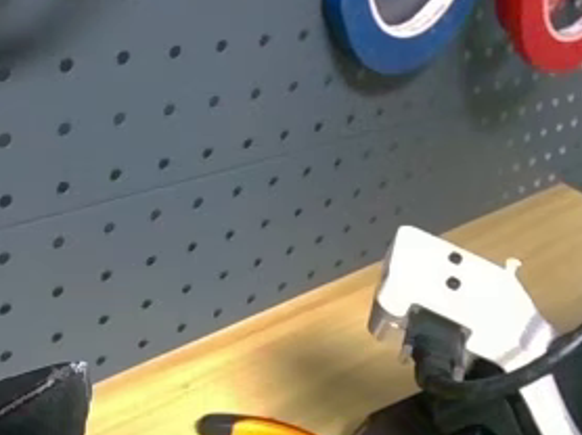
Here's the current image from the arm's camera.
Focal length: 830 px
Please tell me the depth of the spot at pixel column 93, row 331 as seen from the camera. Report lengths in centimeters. 38.7 cm
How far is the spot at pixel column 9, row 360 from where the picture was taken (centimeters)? 35.8 cm
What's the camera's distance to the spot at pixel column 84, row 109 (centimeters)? 32.2 cm
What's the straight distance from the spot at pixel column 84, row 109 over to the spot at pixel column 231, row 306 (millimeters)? 166 mm
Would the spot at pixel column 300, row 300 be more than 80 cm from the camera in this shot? no
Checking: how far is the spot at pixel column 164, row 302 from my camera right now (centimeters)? 41.6 cm
